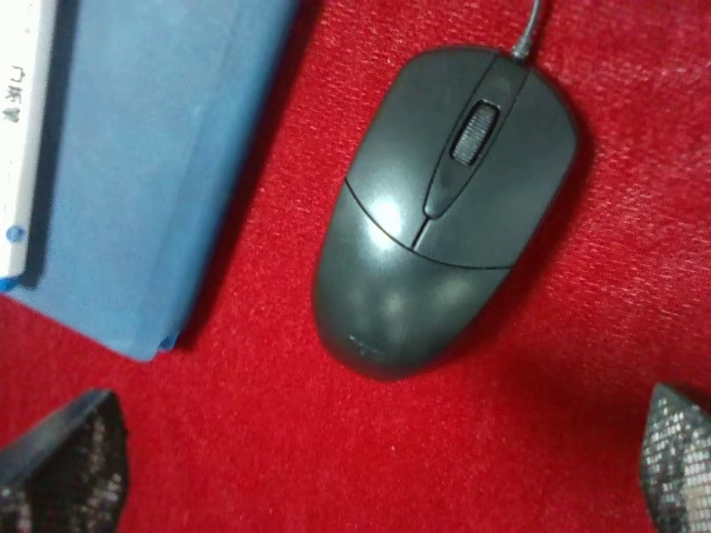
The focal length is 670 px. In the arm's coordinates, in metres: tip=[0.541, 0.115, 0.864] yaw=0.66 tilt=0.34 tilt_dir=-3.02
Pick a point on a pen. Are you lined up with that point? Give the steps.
Pen: pixel (26, 19)
Going straight down, the gripper lands at: (439, 311)
Error right in the picture: about -0.128 m
Error up in the picture: about 0.082 m
Picture right, in the arm's axes = (cos(yaw), sin(yaw)) = (cos(0.66), sin(0.66)) = (0.790, 0.613)
Picture up, in the arm's axes = (-sin(yaw), cos(yaw)) = (-0.613, 0.790)
Move = error right * picture right + error up * picture up = -0.128 * (0.790, 0.613) + 0.082 * (-0.613, 0.790) = (-0.151, -0.014) m
Goal = tip + move = (0.541, 0.115) + (-0.151, -0.014) = (0.390, 0.101) m
Distance to move = sqrt((-0.151)^2 + (-0.014)^2) = 0.152 m
Lined up (within 0.02 m)? 0.152 >= 0.02, so no
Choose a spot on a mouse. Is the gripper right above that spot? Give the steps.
Mouse: pixel (462, 161)
Going straight down, the gripper lands at: (439, 311)
Error right in the picture: about 0.004 m
Error up in the picture: about 0.043 m
Picture right, in the arm's axes = (cos(yaw), sin(yaw)) = (cos(0.66), sin(0.66)) = (0.790, 0.613)
Picture up, in the arm's axes = (-sin(yaw), cos(yaw)) = (-0.613, 0.790)
Move = error right * picture right + error up * picture up = 0.004 * (0.790, 0.613) + 0.043 * (-0.613, 0.790) = (-0.023, 0.036) m
Goal = tip + move = (0.541, 0.115) + (-0.023, 0.036) = (0.518, 0.151) m
Distance to move = sqrt((-0.023)^2 + 0.036^2) = 0.043 m
Lined up (within 0.02 m)? 0.043 >= 0.02, so no
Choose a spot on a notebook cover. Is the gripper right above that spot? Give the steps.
Notebook cover: pixel (151, 117)
Going straight down, the gripper lands at: (439, 311)
Error right in the picture: about -0.097 m
Error up in the picture: about 0.053 m
Picture right, in the arm's axes = (cos(yaw), sin(yaw)) = (cos(0.66), sin(0.66)) = (0.790, 0.613)
Picture up, in the arm's axes = (-sin(yaw), cos(yaw)) = (-0.613, 0.790)
Move = error right * picture right + error up * picture up = -0.097 * (0.790, 0.613) + 0.053 * (-0.613, 0.790) = (-0.109, -0.018) m
Goal = tip + move = (0.541, 0.115) + (-0.109, -0.018) = (0.432, 0.097) m
Distance to move = sqrt((-0.109)^2 + (-0.018)^2) = 0.110 m
Lined up (within 0.02 m)? 0.110 >= 0.02, so no
